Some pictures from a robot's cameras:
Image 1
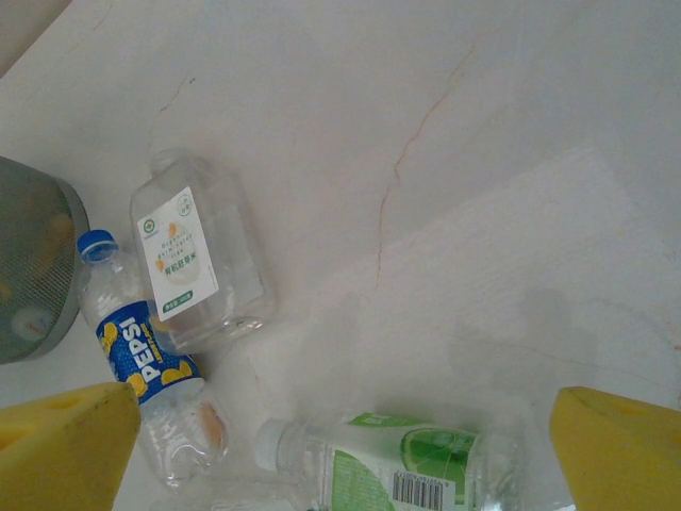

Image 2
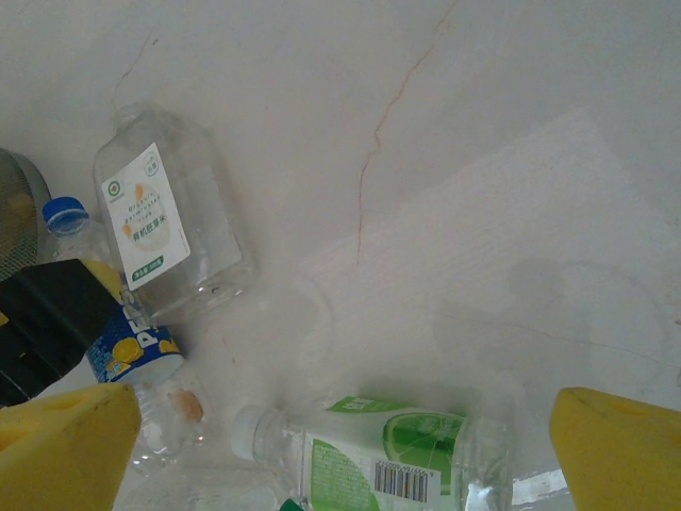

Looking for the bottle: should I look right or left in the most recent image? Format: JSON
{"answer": "left"}
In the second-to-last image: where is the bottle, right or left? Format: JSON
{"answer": "left"}
